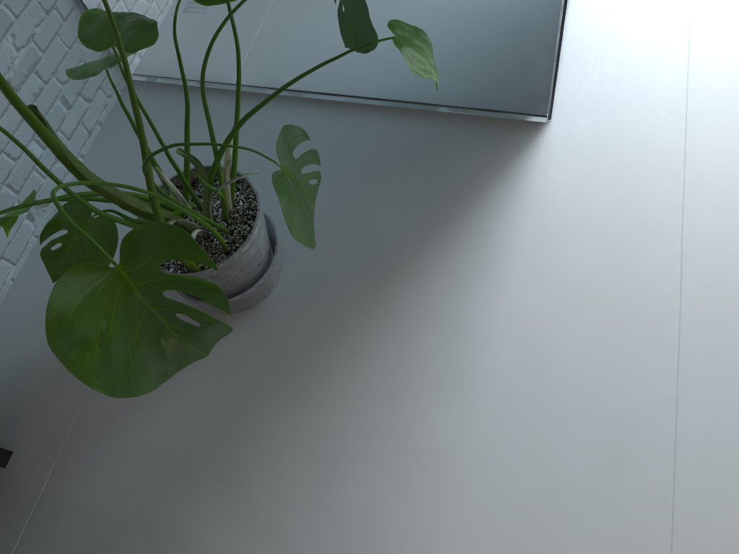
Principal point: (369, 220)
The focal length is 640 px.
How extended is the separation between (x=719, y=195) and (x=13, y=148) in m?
1.88

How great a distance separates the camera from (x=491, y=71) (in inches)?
67.2

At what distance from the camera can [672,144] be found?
1.72 meters

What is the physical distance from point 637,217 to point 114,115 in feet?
5.37

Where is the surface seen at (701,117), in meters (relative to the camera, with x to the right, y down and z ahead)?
(0.91, -0.28, 1.75)

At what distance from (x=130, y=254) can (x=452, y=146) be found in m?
1.17

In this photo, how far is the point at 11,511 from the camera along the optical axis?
1495 millimetres

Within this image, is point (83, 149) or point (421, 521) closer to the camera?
point (421, 521)

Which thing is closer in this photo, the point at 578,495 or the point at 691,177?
the point at 578,495

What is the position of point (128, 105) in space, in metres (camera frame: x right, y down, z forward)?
(-0.80, -0.38, 2.12)

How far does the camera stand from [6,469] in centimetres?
155

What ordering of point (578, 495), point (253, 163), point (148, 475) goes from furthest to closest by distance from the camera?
point (253, 163)
point (148, 475)
point (578, 495)

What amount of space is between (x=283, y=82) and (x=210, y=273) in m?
0.79

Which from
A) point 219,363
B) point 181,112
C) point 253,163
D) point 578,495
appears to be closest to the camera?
point 578,495

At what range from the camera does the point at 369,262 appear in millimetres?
1681

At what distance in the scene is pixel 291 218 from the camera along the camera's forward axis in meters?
1.08

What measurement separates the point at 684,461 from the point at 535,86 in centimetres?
97

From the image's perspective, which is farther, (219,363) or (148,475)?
(219,363)

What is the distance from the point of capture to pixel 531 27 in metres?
1.55

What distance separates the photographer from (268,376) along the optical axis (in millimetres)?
1564

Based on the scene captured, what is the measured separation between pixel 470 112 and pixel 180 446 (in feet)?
3.89

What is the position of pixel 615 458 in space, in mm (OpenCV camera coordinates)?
(523, 506, 1352)

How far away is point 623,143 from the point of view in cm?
175
